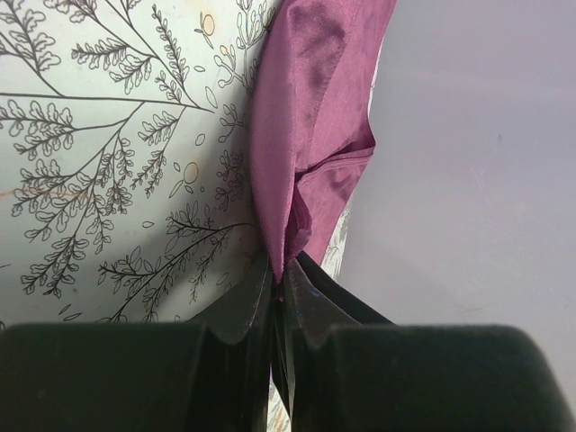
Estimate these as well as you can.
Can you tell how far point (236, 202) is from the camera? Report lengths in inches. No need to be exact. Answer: 7 in
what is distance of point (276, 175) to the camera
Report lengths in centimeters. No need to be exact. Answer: 15 cm
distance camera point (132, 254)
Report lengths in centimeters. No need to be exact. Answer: 12 cm
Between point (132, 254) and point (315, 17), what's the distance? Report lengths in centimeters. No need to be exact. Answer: 16 cm
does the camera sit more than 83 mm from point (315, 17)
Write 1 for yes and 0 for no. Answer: 1
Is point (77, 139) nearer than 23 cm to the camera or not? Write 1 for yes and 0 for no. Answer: 1
